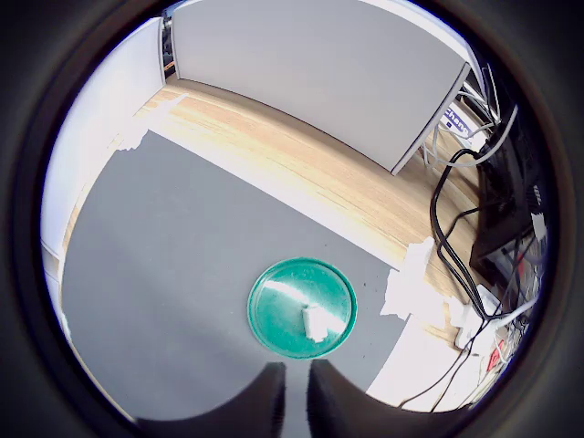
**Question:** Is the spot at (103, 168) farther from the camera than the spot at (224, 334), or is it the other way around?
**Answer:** spot at (103, 168)

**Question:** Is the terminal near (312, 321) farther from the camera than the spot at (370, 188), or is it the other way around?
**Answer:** spot at (370, 188)

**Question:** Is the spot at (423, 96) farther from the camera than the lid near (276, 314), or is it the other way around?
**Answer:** lid near (276, 314)

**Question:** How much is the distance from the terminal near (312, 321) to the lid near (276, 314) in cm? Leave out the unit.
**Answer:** 2.9

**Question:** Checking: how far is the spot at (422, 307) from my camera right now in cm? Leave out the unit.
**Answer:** 20.7

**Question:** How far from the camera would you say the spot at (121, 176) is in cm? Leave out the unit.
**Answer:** 22.1

